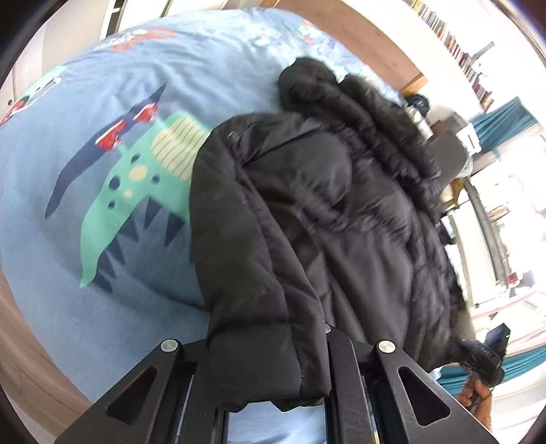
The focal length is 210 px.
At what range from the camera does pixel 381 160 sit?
0.323 metres

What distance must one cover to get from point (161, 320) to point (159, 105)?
10.03 inches

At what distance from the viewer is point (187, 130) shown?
0.692 ft

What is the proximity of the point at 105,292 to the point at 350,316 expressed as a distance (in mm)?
199

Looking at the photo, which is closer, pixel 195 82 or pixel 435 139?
pixel 195 82

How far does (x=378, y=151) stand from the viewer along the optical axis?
0.314 metres

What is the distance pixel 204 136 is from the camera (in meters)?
0.218

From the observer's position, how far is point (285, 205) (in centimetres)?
17.5

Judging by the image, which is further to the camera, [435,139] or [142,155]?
[435,139]

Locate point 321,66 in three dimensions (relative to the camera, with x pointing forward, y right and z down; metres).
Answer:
(0.344, 0.099, -0.362)

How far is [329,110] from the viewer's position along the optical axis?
0.282 metres

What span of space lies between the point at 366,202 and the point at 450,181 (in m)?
1.610

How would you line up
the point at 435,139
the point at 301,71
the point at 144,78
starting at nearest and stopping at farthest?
the point at 144,78, the point at 301,71, the point at 435,139

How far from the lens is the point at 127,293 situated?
129 mm

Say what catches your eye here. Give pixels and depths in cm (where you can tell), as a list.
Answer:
- wooden headboard [358, 38]
- black puffer jacket [324, 205]: 19.4 cm
- blue dinosaur-print sheet [102, 102]

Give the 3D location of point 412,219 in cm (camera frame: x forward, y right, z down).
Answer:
(25.5, 19.5, -1.8)

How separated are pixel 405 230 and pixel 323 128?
0.177 metres

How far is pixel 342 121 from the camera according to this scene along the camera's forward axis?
0.951 ft
